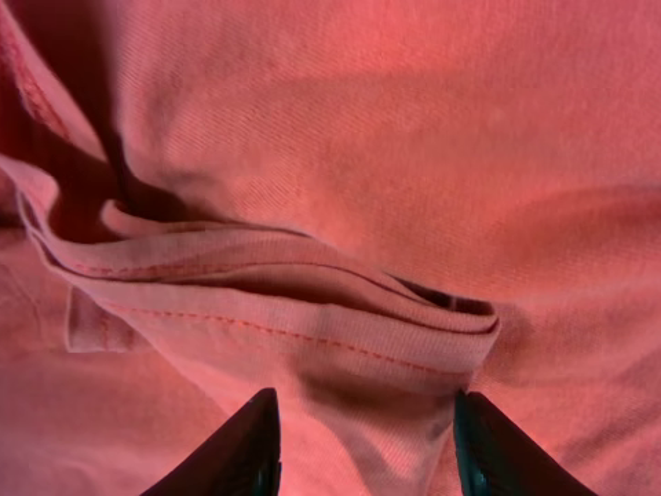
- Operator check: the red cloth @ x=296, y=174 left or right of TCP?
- Left
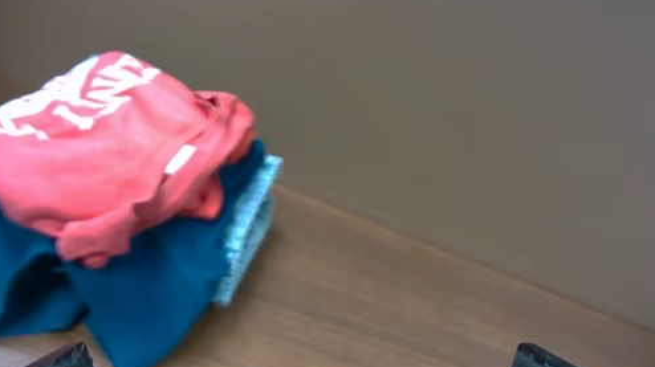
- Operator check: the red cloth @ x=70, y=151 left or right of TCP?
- Left
